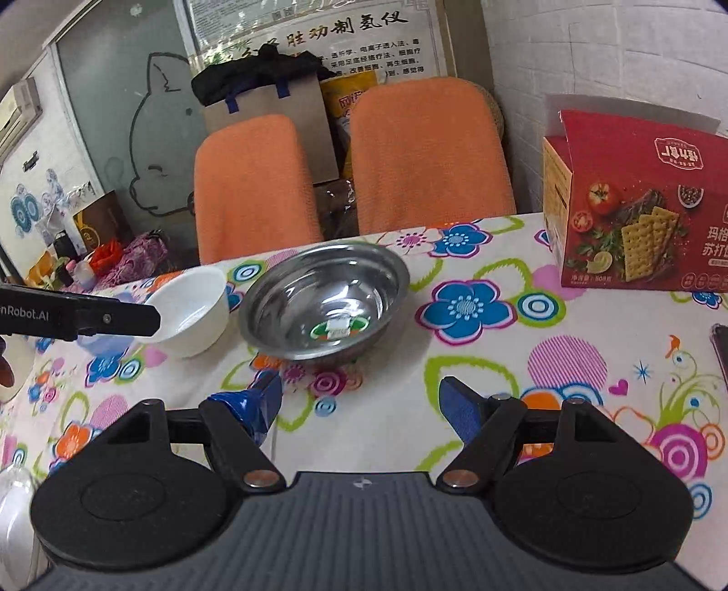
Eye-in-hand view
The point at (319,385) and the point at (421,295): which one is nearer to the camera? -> point at (319,385)
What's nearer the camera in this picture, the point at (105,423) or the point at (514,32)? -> point at (105,423)
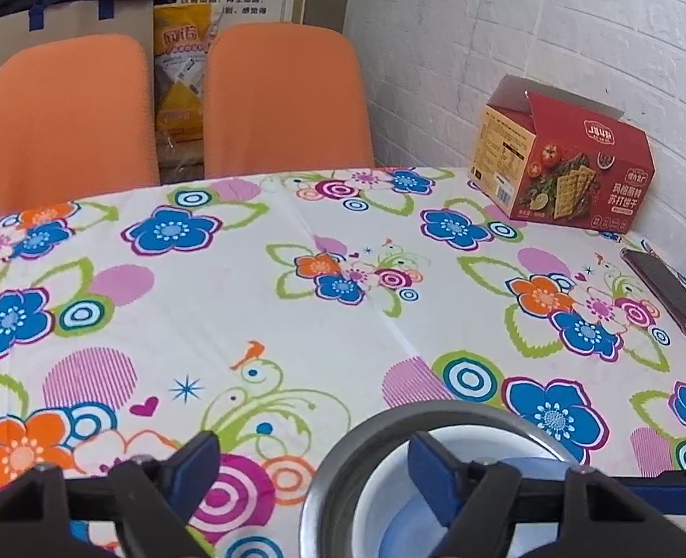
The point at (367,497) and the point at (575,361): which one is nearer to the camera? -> point at (367,497)
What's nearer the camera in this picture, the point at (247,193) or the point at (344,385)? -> point at (344,385)
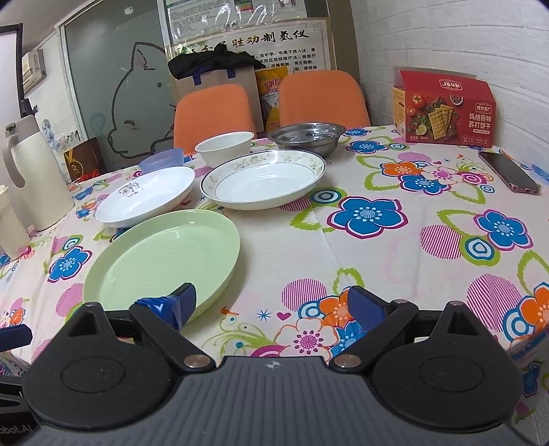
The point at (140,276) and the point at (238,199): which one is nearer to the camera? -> point at (140,276)
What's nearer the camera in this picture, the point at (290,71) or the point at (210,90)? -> point at (210,90)
